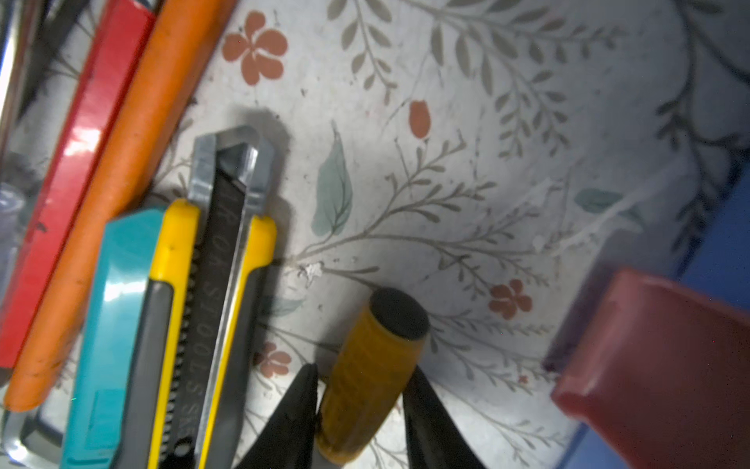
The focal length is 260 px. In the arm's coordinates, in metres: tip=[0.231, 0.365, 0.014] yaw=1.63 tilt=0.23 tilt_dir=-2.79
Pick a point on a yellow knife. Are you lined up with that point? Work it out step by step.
Yellow knife: pixel (219, 284)
Spot straight below the gripper: (358, 378)
Offset right in the picture ≈ -0.040 m
Offset up in the picture ≈ 0.037 m
Picture right, in the arm's axes = (cos(yaw), sin(yaw)) = (cos(1.63), sin(1.63)) = (-0.059, 0.998)
Picture up, in the arm's axes = (-sin(yaw), cos(yaw)) = (-0.998, -0.059)
Move = offset right * picture right + offset up * picture up = -0.040 * (-0.059, 0.998) + 0.037 * (-0.998, -0.059) = (-0.035, -0.042) m
Target = tip + move = (0.231, 0.365) + (-0.035, -0.042) = (0.196, 0.323) m
Distance to move = sqrt((-0.035)^2 + (-0.042)^2) = 0.055 m
Lined up (within 0.02 m)? 0.055 >= 0.02, so no
